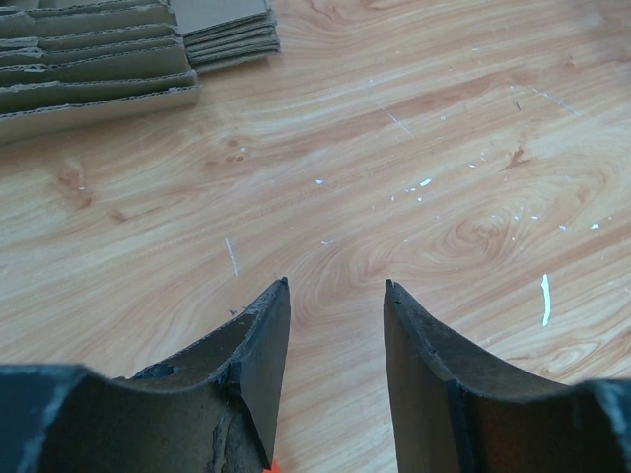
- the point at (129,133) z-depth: 26.0 cm
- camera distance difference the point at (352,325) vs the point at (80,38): 4.6 cm
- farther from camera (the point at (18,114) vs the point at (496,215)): the point at (496,215)
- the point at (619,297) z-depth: 26.8 cm
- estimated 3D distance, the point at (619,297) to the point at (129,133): 32.8 cm
